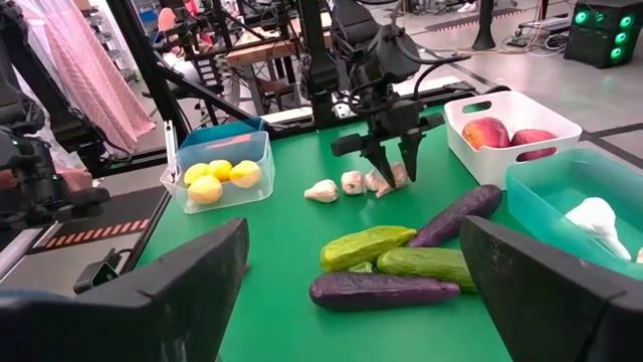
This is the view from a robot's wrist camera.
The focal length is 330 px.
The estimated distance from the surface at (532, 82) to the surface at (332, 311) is 3.49m.
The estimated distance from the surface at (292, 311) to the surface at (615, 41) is 3.89m.
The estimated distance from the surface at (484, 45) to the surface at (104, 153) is 4.31m.
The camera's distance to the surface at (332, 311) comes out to 0.40m.
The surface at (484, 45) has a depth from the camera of 4.03m.
